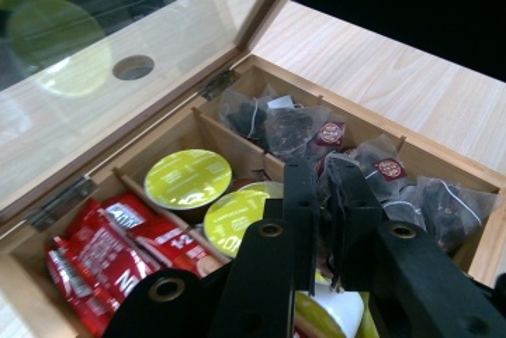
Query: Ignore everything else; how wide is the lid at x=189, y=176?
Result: That'd be about 53 mm.
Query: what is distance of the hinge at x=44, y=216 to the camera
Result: 177 mm, roughly.
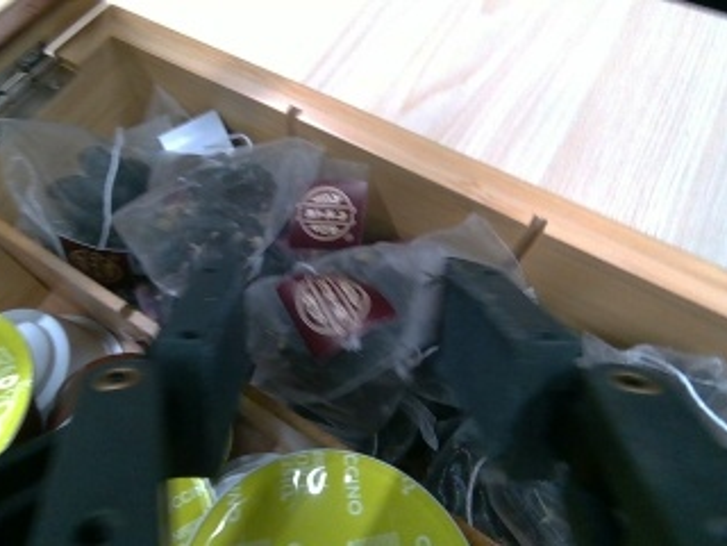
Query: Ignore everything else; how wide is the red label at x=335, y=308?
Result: That'd be about 18 mm.
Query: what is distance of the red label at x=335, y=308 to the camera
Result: 106 mm, roughly.
